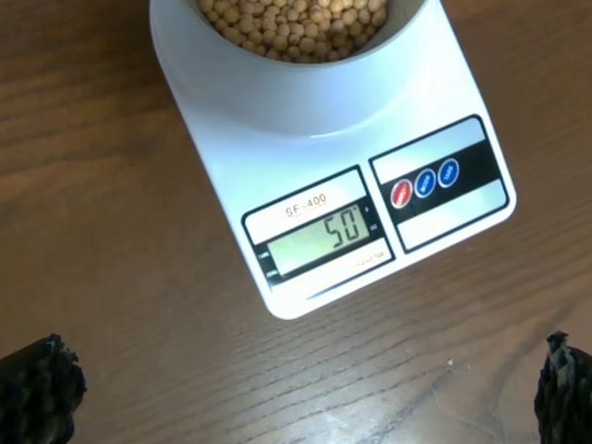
Prompt: Distance from the end of the fingers to the display at column 336, row 231, please. A rough figure will do. Reply in plain English.
Response: Distance from the fingertips to the display at column 336, row 231: 17 cm.

Prompt: Do I correct left or right to get aligned with the scale at column 355, row 162? Reply in plain English.
Response: Relative to the end effector, the scale at column 355, row 162 falls on the right.

Prompt: Teleop check — nudging the hand 40 cm forward, would it still be short of the scale at column 355, row 162? (Y/N)
Response: N.

